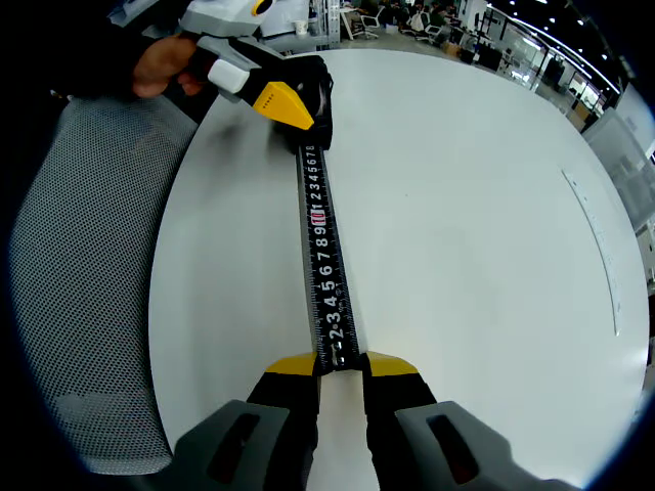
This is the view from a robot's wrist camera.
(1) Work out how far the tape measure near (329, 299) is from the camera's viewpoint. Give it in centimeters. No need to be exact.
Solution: 12 cm.
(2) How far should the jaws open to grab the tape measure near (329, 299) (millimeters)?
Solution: 22 mm.
